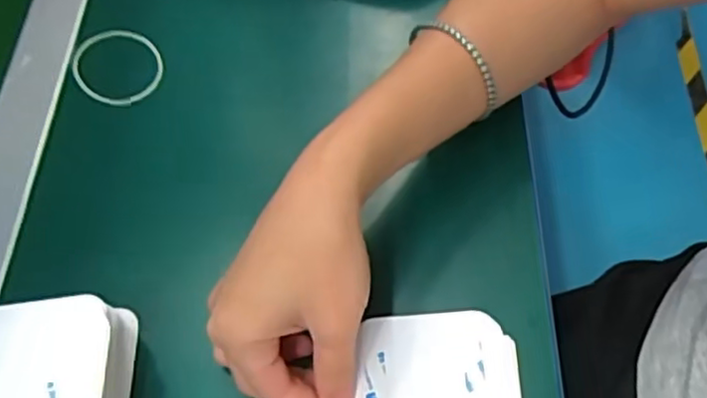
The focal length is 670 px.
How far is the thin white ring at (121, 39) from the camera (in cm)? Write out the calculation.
Endpoints: (69, 68), (165, 68)
Actual size ≈ 6.3 cm
Size in pixels = 165 - 69 = 96 px
Distance from the camera = focal length × actual size / size in pixels = 670 × 6.3 / 96 = 44.0 cm
